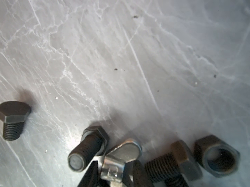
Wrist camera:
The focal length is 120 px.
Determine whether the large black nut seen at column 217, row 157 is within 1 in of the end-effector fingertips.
no
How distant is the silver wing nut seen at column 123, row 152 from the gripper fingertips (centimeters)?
approx. 1.6 cm
